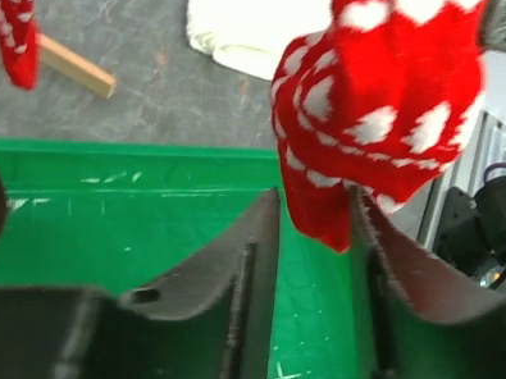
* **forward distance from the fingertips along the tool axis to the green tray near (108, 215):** 147 mm
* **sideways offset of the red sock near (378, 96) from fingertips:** 15 mm right
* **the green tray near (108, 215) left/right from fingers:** 184 mm left
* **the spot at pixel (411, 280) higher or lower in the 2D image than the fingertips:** lower
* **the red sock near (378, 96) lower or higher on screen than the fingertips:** higher
